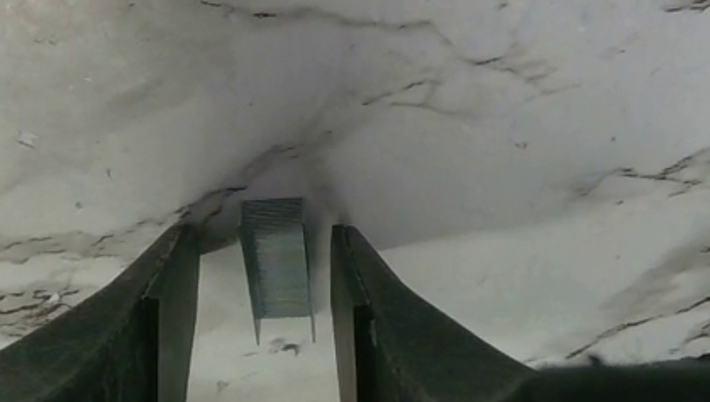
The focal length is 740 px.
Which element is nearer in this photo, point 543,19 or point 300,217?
point 543,19

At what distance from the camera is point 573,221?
0.498 ft

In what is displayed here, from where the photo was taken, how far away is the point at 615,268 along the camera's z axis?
16.2cm

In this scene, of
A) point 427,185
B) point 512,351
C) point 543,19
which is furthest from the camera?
point 512,351

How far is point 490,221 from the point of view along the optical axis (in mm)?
151

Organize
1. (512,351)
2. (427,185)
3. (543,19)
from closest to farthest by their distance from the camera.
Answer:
(543,19), (427,185), (512,351)

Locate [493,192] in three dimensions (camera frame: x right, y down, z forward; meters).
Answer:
(0.027, -0.002, 0.146)

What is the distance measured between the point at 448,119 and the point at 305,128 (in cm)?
2.6

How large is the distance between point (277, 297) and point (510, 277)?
50 millimetres

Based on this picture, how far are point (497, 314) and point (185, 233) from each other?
2.94 inches

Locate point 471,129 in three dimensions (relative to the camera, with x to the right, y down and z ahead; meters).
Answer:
(0.021, -0.013, 0.136)

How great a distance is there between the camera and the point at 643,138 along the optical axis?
0.14 meters

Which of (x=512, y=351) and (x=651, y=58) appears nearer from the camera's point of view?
(x=651, y=58)

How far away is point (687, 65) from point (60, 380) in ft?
0.36

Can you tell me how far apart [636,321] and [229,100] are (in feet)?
0.35

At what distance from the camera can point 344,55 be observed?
0.408 feet

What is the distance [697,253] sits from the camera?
16.0 centimetres

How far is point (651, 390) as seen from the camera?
3.5 centimetres

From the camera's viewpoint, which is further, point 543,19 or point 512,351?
point 512,351

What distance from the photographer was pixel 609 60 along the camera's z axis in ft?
0.42

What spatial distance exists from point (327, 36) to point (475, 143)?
0.115 ft

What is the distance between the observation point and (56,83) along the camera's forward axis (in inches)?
4.91

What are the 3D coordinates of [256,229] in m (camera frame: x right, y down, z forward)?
(-0.020, 0.006, 0.146)
